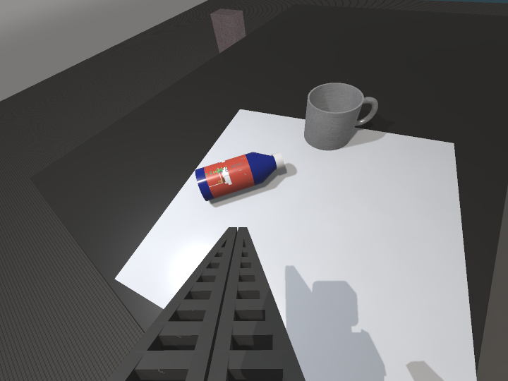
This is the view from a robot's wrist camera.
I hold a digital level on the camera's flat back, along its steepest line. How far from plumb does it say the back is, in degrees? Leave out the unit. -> 55
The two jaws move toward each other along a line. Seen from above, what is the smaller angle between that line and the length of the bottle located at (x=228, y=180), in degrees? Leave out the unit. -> 17
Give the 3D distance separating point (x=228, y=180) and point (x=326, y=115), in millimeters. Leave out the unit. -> 193
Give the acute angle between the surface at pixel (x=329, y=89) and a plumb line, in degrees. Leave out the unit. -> 0
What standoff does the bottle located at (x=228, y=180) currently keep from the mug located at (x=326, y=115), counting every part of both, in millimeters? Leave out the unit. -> 81
